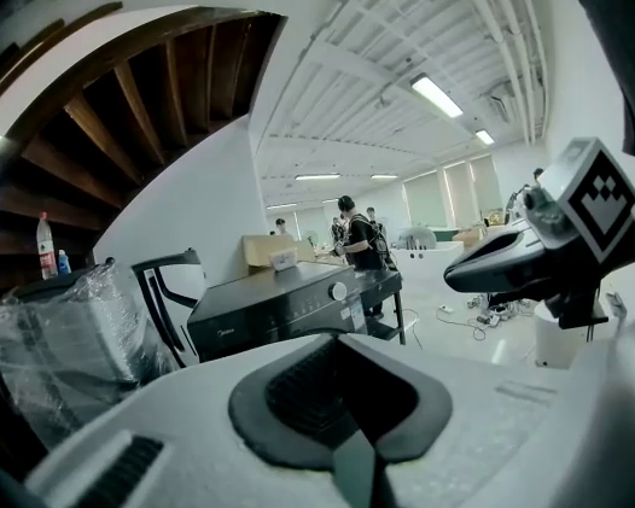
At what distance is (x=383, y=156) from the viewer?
4064mm

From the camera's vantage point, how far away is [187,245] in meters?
1.507

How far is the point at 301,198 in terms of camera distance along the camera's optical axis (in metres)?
5.168

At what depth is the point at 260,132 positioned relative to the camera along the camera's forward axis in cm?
198.4

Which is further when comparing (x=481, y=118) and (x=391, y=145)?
(x=391, y=145)

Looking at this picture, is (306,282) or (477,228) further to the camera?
(477,228)

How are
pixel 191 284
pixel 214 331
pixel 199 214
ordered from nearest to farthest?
1. pixel 214 331
2. pixel 191 284
3. pixel 199 214

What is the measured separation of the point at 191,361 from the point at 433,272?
138.17 inches

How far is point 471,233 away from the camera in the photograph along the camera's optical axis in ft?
11.724

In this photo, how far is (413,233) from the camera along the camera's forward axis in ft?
11.086

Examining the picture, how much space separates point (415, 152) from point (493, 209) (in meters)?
2.767

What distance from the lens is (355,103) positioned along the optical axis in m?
1.995

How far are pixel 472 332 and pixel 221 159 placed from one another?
3.153m

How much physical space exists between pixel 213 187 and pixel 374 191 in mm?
5036

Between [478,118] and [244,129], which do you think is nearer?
[244,129]

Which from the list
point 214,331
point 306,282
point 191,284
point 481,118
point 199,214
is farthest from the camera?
point 481,118

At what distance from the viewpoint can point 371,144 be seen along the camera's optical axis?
3.470 meters

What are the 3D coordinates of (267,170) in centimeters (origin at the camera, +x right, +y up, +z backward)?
(-116.8, 189.1, -388.4)

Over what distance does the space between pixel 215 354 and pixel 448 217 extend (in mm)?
6218

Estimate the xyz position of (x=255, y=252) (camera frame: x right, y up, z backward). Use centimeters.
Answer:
(-46.8, 0.7, -134.4)

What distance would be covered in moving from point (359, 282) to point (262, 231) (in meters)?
1.176

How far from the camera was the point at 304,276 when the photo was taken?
0.713 meters

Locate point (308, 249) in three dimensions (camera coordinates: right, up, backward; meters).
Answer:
(-0.078, 0.041, -1.556)
